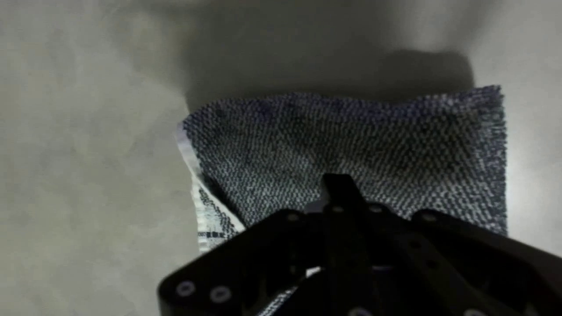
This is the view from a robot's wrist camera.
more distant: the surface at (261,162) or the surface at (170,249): the surface at (170,249)
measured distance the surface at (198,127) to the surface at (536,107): 0.200 m
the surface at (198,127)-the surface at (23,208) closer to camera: the surface at (198,127)
